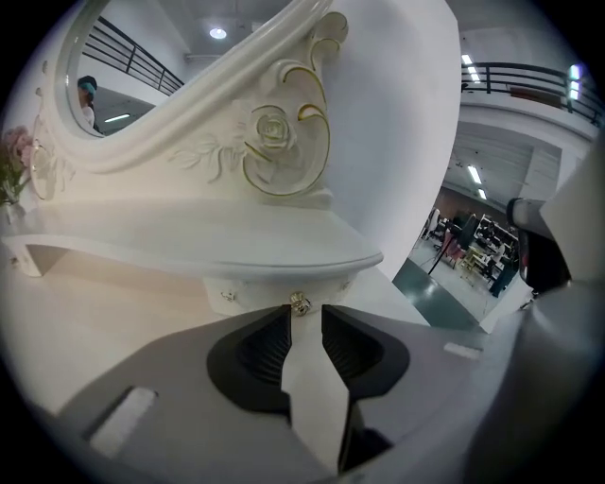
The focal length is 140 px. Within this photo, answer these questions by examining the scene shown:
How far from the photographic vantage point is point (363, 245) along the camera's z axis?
15.5cm

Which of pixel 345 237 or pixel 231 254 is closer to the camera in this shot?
pixel 231 254

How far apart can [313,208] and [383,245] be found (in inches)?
13.08

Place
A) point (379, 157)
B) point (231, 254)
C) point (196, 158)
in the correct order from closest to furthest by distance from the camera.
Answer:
point (231, 254) → point (196, 158) → point (379, 157)

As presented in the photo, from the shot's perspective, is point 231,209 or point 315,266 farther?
point 231,209

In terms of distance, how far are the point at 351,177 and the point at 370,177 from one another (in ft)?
0.18

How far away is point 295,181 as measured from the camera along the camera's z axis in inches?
7.53

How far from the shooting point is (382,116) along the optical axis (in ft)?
0.75

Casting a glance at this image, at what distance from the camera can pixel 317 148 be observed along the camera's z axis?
0.18 meters

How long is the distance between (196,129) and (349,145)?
0.834ft

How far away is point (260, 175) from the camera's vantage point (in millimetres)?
172

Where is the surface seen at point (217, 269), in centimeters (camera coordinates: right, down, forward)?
(-5.7, 2.0, 8.3)

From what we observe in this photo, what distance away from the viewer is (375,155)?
27.3 cm

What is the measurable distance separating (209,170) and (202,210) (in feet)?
0.18

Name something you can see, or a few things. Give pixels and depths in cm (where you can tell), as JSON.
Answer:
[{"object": "carved rose scroll", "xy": [279, 142], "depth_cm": 14.6}, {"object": "small drawer", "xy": [256, 290]}, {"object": "gold knob", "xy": [300, 302]}]

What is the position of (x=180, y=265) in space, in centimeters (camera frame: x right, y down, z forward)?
(-8.3, 1.7, 7.6)

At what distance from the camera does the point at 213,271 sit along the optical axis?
0.271 ft

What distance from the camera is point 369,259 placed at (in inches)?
5.18
